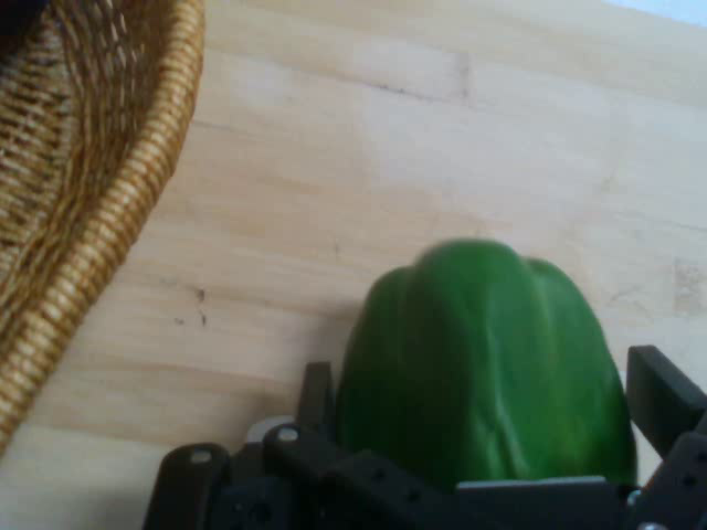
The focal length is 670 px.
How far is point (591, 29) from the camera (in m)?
0.29
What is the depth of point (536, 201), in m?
0.26
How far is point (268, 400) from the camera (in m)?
0.21
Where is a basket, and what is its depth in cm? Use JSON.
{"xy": [99, 82], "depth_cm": 23.0}
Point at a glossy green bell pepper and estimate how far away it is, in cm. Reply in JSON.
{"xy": [479, 375], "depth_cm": 14.1}
